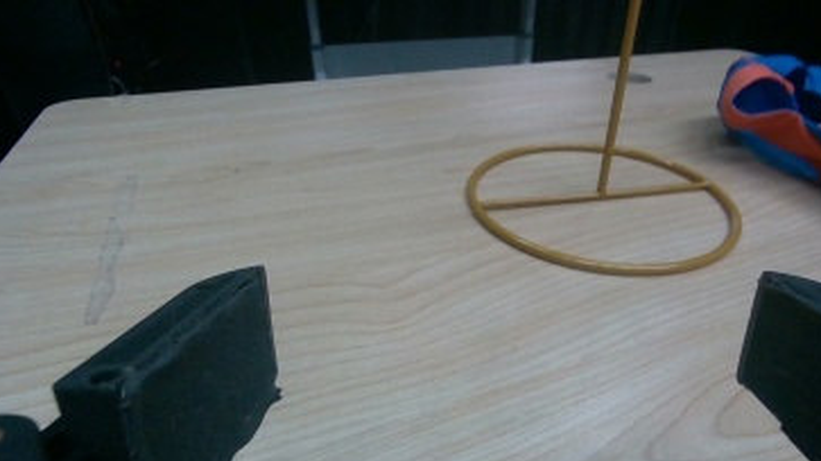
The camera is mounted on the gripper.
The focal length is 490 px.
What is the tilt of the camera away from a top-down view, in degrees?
approximately 59°
